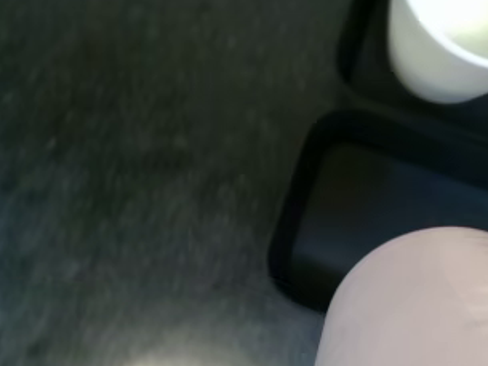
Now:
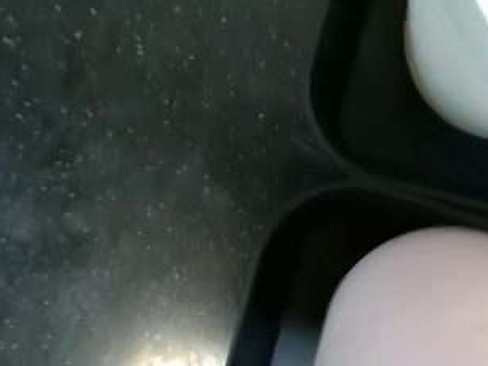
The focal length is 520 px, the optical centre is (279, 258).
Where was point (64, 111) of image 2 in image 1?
[175, 79]
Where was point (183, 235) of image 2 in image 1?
[241, 158]
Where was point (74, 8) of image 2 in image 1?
[187, 20]
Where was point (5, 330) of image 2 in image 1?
[123, 211]
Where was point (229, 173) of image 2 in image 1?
[272, 122]
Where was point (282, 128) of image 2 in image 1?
[306, 97]
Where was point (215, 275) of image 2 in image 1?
[259, 183]
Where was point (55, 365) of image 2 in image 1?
[153, 235]
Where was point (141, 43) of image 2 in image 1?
[225, 43]
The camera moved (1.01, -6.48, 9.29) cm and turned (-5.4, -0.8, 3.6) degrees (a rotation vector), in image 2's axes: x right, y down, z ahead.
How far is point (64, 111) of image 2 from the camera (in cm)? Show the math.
Same point in image 1: (175, 79)
Lens distortion: small
Without the rotation = (175, 79) rotated by (5.4, 0.8, -3.6) degrees = (166, 30)
Disparity in x = 166 - 64 = 102 px
Pixels from centre = 166 - 279 = -113 px
Depth = (focal length * move right - pixels from centre * move ahead) / disparity = (520 * 1.01 - (-113) * 9.29) / 102 = (525.2 - (-1049.77)) / 102 = 1574.97 / 102 = 15.4 cm
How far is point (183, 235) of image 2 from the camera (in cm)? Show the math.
Same point in image 1: (241, 158)
Lens distortion: small
Without the rotation = (241, 158) rotated by (5.4, 0.8, -3.6) degrees = (240, 109)
Disparity in y = 109 - 235 = -126 px
Pixels from centre = 109 - 258 = -149 px
Depth = (focal length * move down - pixels from centre * move ahead) / disparity = (520 * (-6.48) - (-149) * 9.29) / (-126) = (-3369.6 - (-1384.21)) / (-126) = -1985.39 / (-126) = 15.8 cm
